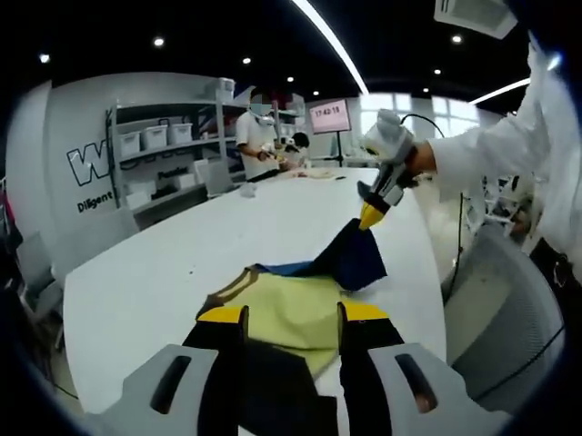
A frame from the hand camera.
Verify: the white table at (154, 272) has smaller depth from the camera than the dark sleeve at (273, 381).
No

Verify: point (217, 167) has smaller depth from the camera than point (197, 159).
Yes

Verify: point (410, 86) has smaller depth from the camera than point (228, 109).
No

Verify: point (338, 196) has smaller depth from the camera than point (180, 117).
Yes

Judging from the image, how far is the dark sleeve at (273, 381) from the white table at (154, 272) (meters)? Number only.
0.47

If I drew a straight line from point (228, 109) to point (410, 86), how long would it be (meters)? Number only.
4.90

